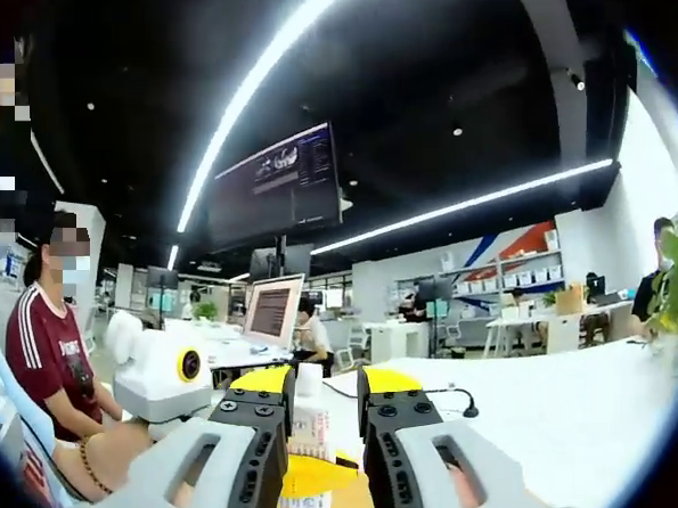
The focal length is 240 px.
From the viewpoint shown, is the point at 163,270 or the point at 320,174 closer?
the point at 320,174

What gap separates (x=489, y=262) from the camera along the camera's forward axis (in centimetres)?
444.3

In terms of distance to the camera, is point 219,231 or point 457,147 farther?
point 457,147

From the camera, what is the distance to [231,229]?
0.85 metres

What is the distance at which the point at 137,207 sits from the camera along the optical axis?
10.367ft

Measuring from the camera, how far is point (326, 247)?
5.28 metres

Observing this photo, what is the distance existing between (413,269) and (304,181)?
522.1cm

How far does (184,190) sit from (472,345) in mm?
5904

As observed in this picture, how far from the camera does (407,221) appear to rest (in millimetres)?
4182

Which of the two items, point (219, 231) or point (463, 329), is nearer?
point (219, 231)

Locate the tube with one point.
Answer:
[311, 425]

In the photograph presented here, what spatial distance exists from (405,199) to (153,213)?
4.48m

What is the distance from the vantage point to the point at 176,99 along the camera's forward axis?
1.57 m

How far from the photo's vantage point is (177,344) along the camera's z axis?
0.426 ft

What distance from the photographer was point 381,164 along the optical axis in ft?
9.76

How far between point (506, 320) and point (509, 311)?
0.15 meters

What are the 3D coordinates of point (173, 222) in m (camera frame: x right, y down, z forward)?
(-3.134, -0.620, 3.787)

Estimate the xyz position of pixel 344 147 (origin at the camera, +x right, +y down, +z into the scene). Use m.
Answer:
(0.077, -1.266, 2.667)
